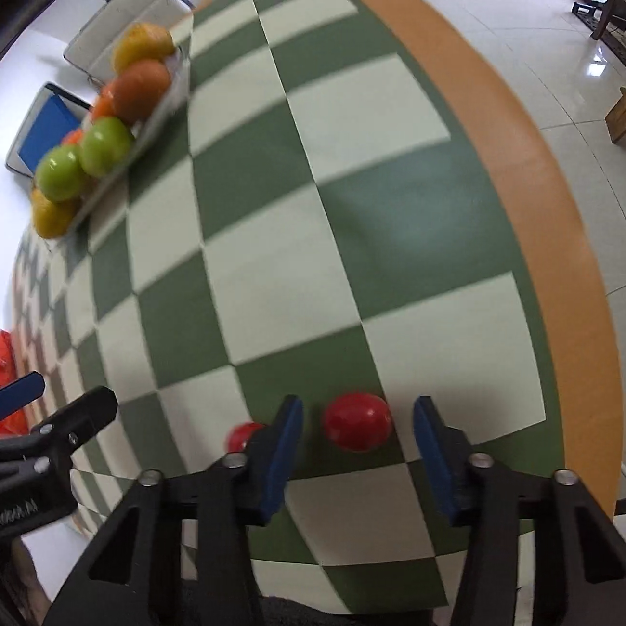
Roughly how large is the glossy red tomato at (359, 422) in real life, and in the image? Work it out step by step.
Real size ≈ 2.9 cm
Edge pixels: (323, 422), (391, 422)
Size in pixels = 391 - 323 = 68 px
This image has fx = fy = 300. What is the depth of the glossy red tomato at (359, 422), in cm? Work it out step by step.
Distance from the camera = focal length · real size / size in pixels = 300 · 2.9 / 68 = 12.8 cm
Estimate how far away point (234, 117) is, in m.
0.154
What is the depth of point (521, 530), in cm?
12.6
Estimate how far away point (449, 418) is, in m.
0.135
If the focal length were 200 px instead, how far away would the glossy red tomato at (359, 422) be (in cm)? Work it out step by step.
Distance from the camera = focal length · real size / size in pixels = 200 · 2.9 / 68 = 8.5 cm
